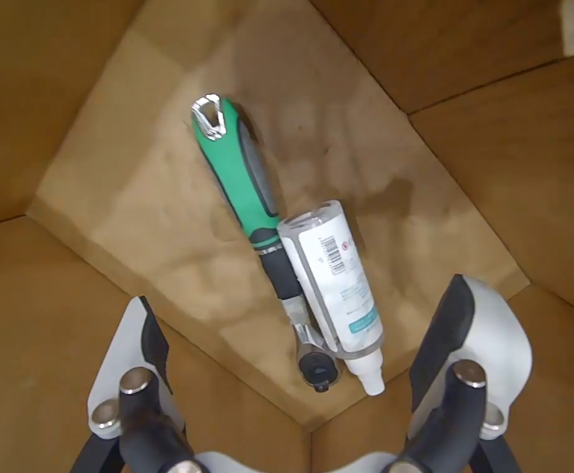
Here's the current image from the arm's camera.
If you measured from the camera, would the point at (307, 392) or the point at (374, 351) be closer? Tell me briefly.

Closer: the point at (374, 351)

Tell me the distance between the point at (427, 357) and the point at (307, 392). Give it in inches. Tell me briefly.

I'd say 7.2in.

In terms of distance from the camera, by what margin does the point at (169, 38) exceed the point at (147, 440)? Give it in inches. Tell me briefly.

That's about 4.8in.

Which is the far one, the point at (446, 321) or the point at (88, 96)? Tell me briefly.

The more distant is the point at (88, 96).

How far away from the viewer does the point at (427, 357) sit? Give it in inches. Tell me briefly.

It's about 3.6in away.

